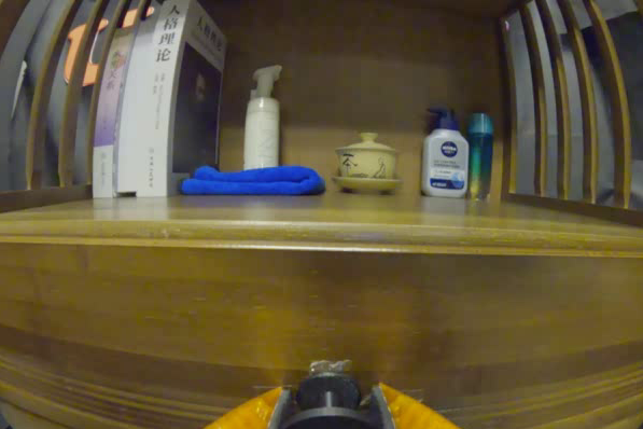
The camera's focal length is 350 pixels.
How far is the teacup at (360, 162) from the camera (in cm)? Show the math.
Real size ≈ 8.5 cm
Edge pixels: (338, 162), (395, 164)
Apparent size = √((395 − 338)² + (164 − 162)²) = 57 px
Distance = focal length × real size ÷ apparent size = 350 × 8.5 ÷ 57 = 52.2 cm
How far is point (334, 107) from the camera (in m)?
0.558
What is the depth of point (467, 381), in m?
0.150
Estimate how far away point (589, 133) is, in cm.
27.1
